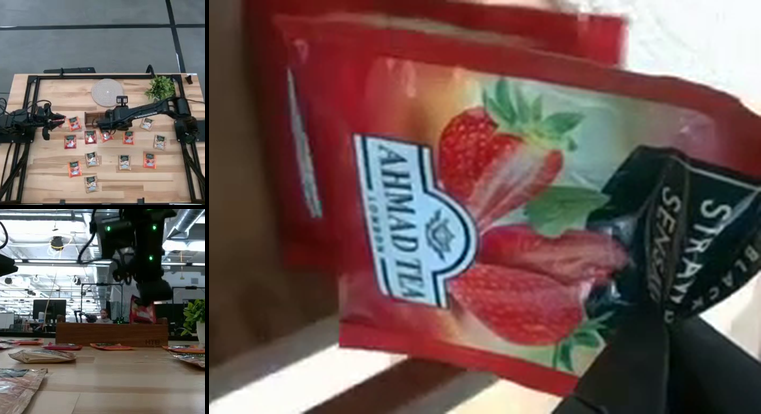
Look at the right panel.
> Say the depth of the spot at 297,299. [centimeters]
In camera coordinates, the spot at 297,299 has a depth of 15.8 cm.
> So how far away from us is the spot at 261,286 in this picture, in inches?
The spot at 261,286 is at a depth of 6.3 in.
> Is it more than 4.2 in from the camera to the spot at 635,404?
no
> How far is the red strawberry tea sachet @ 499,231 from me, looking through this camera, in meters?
Looking through the camera, the red strawberry tea sachet @ 499,231 is about 0.109 m away.
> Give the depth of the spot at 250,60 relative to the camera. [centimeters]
Relative to the camera, the spot at 250,60 sits at a depth of 14.5 cm.
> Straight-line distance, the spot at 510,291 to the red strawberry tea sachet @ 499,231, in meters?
The segment joining the spot at 510,291 and the red strawberry tea sachet @ 499,231 has a length of 0.012 m.
